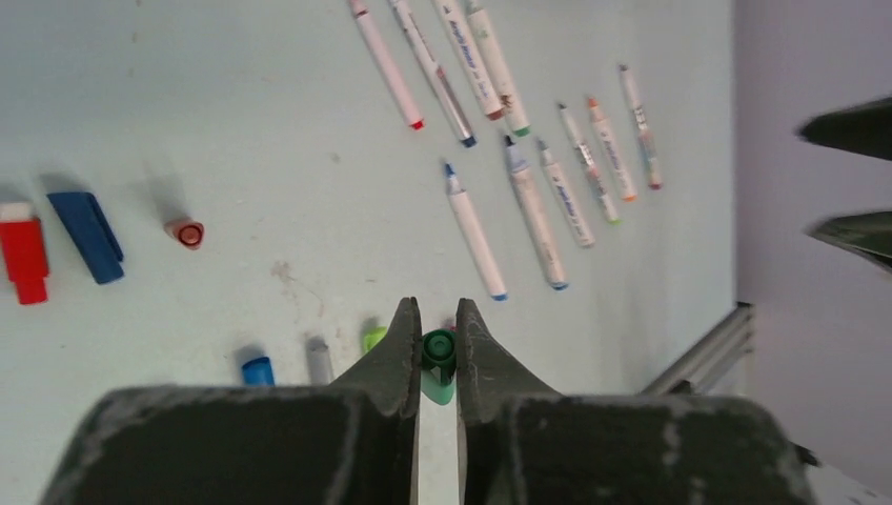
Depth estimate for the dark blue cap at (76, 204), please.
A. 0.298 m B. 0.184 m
B
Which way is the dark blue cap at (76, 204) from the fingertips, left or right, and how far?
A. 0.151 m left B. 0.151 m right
A
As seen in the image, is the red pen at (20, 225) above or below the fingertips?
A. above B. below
A
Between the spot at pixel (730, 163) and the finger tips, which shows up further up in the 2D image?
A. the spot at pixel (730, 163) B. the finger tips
A
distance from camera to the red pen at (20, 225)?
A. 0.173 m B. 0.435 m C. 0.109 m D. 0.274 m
A
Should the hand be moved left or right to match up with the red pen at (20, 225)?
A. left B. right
A
